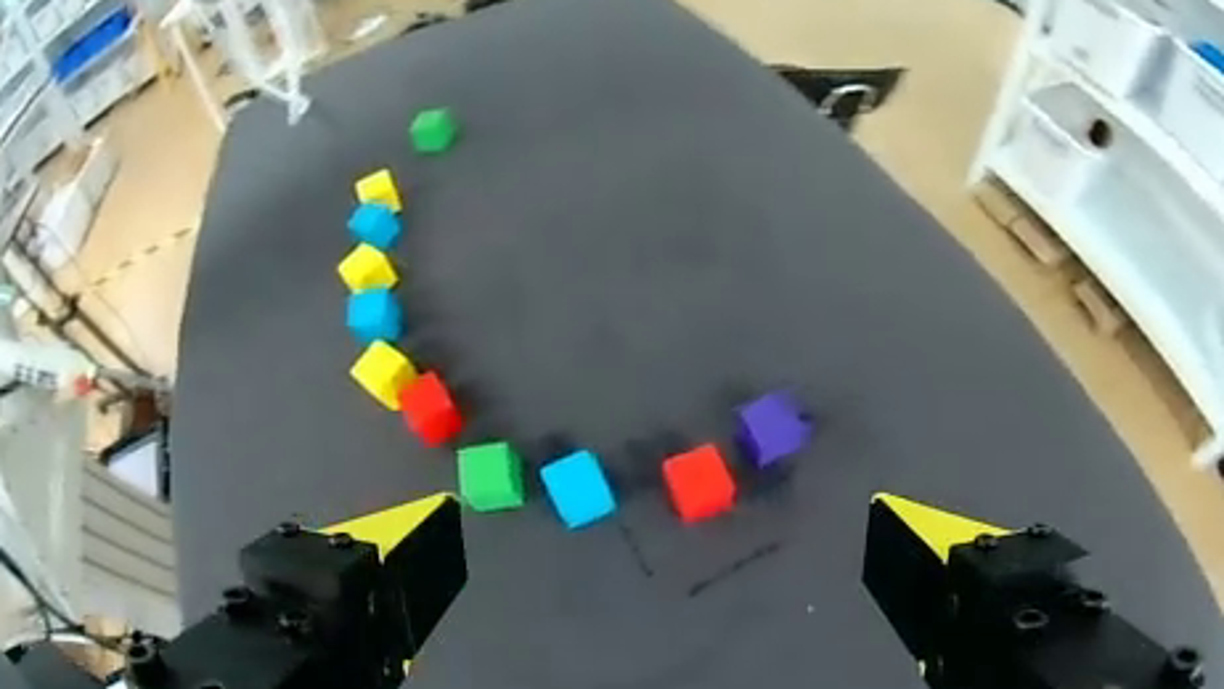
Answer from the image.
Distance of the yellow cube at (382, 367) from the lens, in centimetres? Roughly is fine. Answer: about 33 cm
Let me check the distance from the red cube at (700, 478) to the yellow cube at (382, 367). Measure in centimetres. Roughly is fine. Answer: about 22 cm
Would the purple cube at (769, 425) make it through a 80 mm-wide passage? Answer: yes
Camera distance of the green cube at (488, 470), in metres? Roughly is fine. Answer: about 0.29 m
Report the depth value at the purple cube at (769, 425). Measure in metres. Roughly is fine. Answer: about 0.31 m
